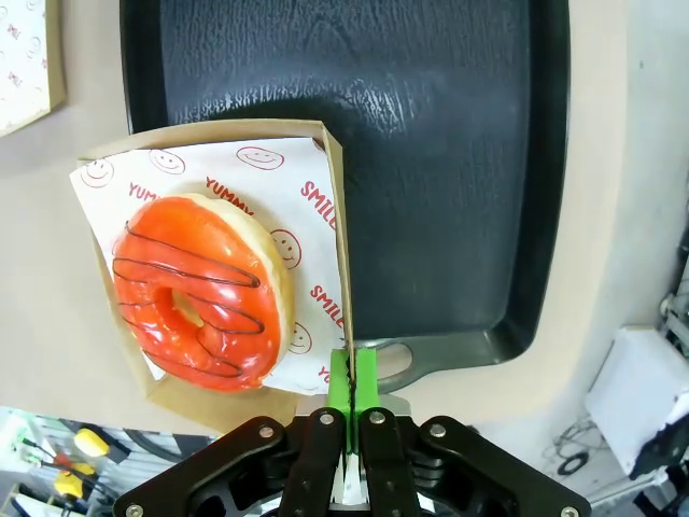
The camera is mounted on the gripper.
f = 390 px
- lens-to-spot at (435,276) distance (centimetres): 29.5
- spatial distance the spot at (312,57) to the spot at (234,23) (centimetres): 5.7
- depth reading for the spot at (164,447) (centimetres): 59.3
